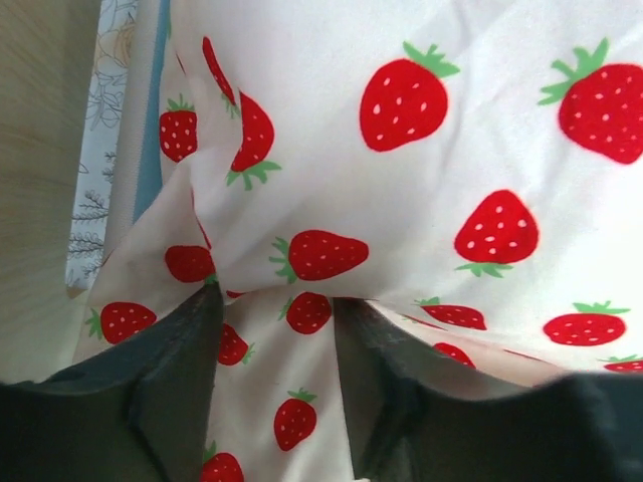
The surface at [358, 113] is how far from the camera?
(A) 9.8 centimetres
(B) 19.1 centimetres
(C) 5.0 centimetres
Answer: (A) 9.8 centimetres
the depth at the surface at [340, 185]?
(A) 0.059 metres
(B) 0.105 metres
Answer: (B) 0.105 metres
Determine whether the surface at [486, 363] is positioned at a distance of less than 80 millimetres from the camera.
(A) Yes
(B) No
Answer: (B) No
